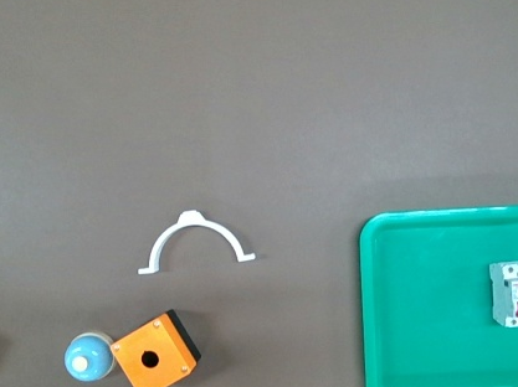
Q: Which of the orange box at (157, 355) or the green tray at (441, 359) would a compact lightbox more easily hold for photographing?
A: the orange box
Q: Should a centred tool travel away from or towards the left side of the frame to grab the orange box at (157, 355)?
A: towards
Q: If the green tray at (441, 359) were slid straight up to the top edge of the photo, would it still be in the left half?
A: no
